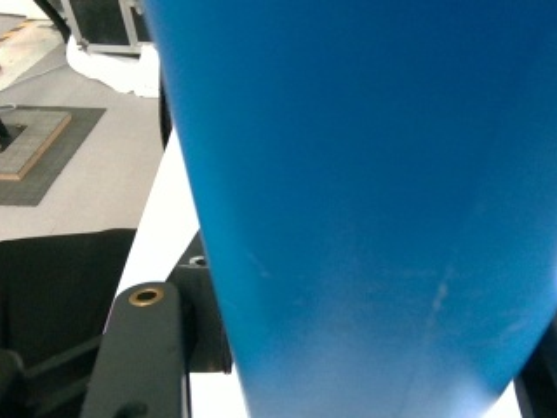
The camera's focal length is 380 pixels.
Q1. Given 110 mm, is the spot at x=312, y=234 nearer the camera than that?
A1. Yes.

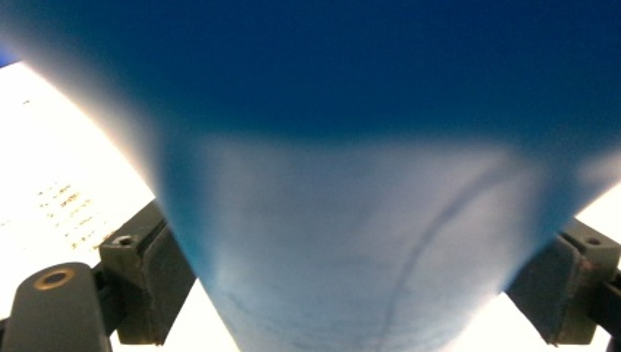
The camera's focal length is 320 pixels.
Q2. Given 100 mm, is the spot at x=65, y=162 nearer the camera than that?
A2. No.

